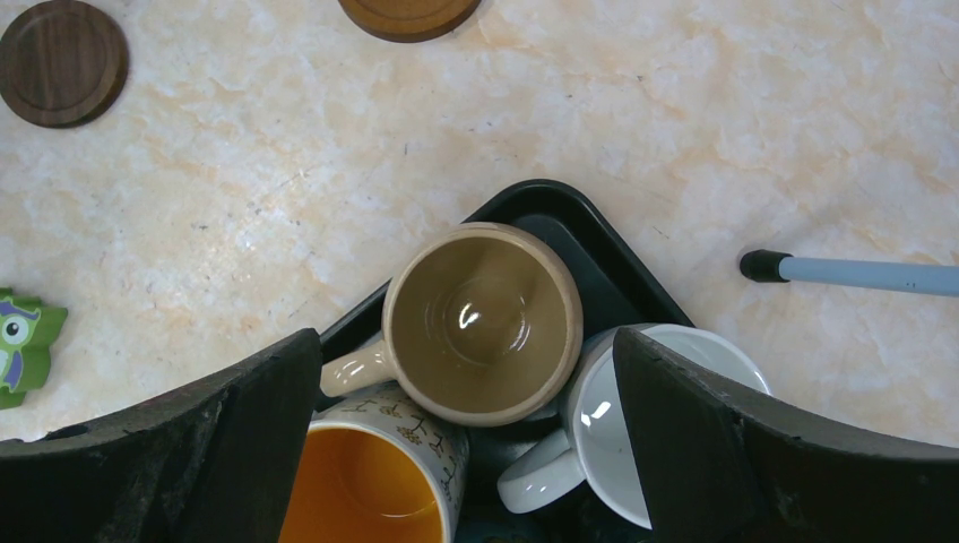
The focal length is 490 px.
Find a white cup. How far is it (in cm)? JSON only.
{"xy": [584, 451], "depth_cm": 21.0}
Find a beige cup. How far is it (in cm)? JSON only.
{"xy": [477, 347], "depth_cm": 29.4}
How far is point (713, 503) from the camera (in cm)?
8.9
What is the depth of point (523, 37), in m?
0.32
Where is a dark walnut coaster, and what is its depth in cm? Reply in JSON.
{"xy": [65, 53], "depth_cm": 32.9}
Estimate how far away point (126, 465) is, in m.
0.07
